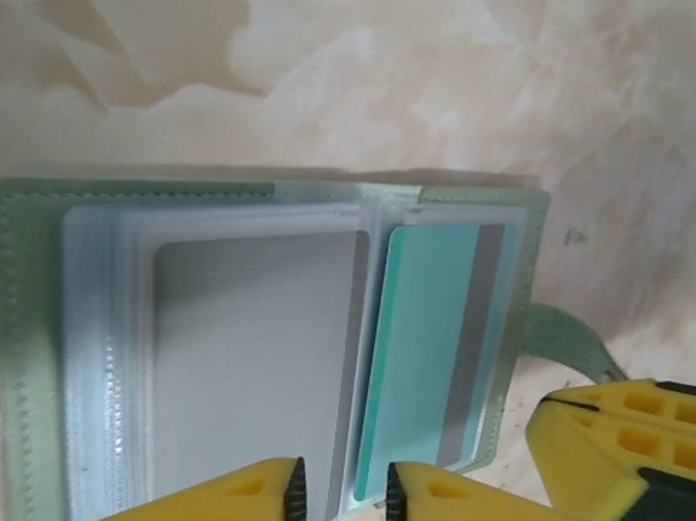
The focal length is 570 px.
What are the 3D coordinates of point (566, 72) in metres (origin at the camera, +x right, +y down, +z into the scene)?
(0.071, -0.061, 0.184)

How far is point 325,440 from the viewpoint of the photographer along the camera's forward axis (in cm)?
15.9

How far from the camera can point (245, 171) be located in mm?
129

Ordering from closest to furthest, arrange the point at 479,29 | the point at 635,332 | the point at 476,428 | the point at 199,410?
the point at 199,410 → the point at 479,29 → the point at 476,428 → the point at 635,332

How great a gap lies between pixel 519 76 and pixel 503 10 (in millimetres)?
20

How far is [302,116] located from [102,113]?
0.045m

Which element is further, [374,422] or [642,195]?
[642,195]

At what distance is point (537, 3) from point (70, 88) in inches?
5.21

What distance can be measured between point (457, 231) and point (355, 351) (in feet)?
0.156

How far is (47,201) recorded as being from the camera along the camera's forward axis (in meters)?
0.106

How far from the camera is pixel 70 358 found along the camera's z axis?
11.0 centimetres

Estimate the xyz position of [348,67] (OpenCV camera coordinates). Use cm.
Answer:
(0.0, -4.6, 13.7)

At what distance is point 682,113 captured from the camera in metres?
0.234

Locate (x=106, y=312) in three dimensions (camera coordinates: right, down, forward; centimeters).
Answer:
(-4.8, 1.0, 11.2)

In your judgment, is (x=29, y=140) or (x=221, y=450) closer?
(x=29, y=140)

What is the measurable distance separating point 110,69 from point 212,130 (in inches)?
0.91

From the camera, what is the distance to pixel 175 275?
119mm

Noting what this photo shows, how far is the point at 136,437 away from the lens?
12.3 cm

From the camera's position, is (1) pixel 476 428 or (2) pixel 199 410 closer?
(2) pixel 199 410

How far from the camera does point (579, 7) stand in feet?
0.588

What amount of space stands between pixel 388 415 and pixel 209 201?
0.086m

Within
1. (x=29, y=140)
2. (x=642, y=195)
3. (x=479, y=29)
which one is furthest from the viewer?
(x=642, y=195)

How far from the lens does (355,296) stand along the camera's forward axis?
0.493 feet
